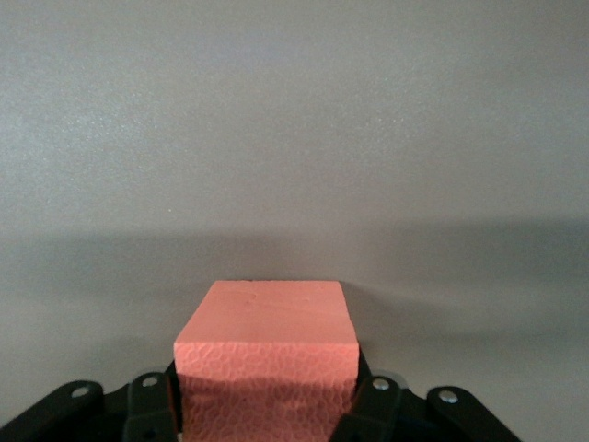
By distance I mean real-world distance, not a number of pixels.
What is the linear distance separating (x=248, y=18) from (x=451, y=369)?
0.627 ft

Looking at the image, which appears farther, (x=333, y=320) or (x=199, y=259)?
(x=199, y=259)

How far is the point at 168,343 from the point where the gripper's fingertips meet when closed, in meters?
0.05

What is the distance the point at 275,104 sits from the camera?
0.529ft

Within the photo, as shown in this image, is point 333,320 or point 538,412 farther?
point 538,412

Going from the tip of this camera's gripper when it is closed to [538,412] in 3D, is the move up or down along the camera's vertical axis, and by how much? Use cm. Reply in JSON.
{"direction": "down", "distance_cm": 3.2}

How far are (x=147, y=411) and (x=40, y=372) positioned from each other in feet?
0.41

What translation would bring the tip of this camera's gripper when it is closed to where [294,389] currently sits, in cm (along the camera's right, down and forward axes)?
(1.0, -0.7, -4.4)

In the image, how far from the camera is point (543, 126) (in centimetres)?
16.2

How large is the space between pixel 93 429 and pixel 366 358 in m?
0.12

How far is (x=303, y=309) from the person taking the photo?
13.9cm

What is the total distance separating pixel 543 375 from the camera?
175 mm

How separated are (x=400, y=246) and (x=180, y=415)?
0.375 ft

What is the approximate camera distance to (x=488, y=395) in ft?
0.58

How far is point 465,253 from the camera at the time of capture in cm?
16.8

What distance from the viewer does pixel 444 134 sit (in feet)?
0.53

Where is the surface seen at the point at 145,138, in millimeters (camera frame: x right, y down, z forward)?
(-70, -40, 163)

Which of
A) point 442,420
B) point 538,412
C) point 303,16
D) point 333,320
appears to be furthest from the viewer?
point 538,412

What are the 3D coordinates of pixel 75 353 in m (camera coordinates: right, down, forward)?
(-0.110, 0.063, 0.175)

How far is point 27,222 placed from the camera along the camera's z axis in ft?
0.55

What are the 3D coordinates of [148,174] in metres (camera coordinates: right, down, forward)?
(-0.069, -0.023, 0.165)

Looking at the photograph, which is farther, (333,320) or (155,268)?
(155,268)

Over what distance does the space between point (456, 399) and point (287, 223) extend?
97 mm

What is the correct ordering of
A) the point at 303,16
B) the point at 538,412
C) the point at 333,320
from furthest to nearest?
the point at 538,412 > the point at 303,16 > the point at 333,320

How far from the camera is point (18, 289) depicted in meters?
0.17

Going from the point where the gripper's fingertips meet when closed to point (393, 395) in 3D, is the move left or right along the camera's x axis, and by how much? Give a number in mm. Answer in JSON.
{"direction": "right", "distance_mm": 40}

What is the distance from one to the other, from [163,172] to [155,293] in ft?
0.19
